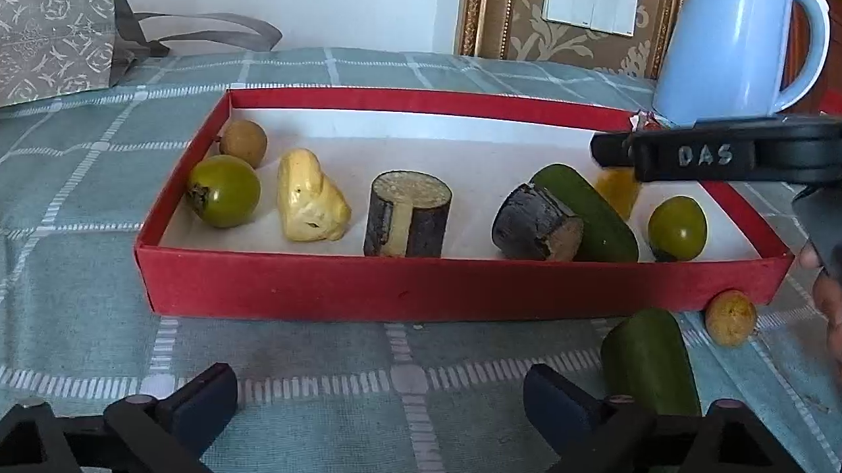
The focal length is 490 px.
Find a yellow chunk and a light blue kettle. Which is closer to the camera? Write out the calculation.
Yellow chunk: pixel (311, 197), depth: about 21.2 cm
Light blue kettle: pixel (729, 39), depth: about 40.4 cm
Comparison: 21.2 < 40.4
Closer: yellow chunk
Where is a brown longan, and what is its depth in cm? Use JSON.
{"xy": [243, 142], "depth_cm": 26.6}
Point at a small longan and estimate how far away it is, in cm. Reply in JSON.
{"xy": [731, 318], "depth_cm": 17.9}
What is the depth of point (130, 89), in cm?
39.0
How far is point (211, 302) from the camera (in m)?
0.177
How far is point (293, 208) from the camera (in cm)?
21.3
